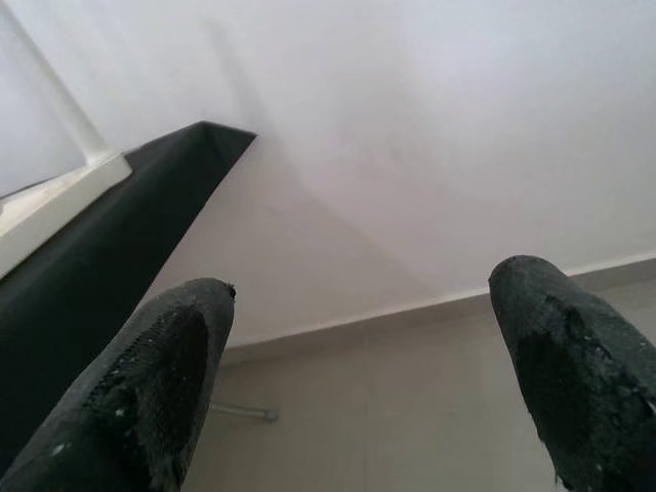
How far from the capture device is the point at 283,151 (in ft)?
2.703

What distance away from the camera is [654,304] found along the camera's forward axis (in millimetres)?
863

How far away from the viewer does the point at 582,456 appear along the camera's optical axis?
6.6 cm

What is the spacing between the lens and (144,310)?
78 millimetres

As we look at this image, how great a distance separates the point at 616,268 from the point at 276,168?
2.535ft

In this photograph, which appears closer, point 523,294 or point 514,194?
point 523,294

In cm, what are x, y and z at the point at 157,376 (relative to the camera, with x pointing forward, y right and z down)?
(6.5, -2.7, 2.1)

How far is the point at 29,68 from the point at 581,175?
930 millimetres

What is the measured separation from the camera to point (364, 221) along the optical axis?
2.970ft

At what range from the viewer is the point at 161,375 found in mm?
66

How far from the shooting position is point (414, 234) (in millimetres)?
911

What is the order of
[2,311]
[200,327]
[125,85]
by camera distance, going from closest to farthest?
[200,327]
[2,311]
[125,85]

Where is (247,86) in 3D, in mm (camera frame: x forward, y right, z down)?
(752, -147, -282)

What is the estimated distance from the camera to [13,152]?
2.744 ft

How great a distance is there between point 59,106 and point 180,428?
2.098 feet

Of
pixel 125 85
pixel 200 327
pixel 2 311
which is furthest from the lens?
pixel 125 85

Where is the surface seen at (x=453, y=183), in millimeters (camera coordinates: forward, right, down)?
(838, 254, -117)

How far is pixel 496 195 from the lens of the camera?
0.844 metres

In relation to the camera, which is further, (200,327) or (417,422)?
(417,422)

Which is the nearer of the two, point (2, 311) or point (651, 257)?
point (2, 311)

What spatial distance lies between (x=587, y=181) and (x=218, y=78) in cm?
73.5

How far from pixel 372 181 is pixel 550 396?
0.794m

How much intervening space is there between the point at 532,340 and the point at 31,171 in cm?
103.3
